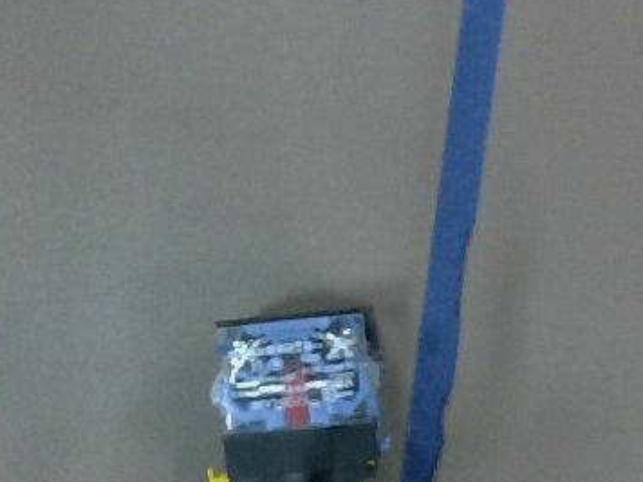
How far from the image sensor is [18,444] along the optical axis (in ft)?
0.707

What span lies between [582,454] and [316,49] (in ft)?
0.382

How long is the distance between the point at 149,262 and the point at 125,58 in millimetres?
50

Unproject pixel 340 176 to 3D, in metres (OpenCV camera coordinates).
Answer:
(0.005, -0.016, 0.204)

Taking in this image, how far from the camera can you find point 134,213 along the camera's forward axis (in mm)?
211

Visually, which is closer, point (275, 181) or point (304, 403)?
point (304, 403)

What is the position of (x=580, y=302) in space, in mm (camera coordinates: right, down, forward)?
(62, 15, 197)

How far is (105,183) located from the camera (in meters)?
0.212

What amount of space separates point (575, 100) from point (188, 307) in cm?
10.6

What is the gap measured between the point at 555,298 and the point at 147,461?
0.109m

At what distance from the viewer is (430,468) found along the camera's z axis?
20.1 centimetres

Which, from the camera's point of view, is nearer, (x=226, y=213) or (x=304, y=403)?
(x=304, y=403)

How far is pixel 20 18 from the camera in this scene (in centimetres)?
21.6

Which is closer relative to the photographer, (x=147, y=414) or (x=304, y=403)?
(x=304, y=403)

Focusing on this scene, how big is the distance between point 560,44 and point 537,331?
0.068m

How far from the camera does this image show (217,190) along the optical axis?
0.684ft

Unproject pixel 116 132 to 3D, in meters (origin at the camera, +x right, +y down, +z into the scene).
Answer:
(-0.051, -0.027, 0.212)

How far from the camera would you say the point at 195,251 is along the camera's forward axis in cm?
20.9

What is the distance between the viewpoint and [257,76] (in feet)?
0.680

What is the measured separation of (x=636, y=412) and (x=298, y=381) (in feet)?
0.274

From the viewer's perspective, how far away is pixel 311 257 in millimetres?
205
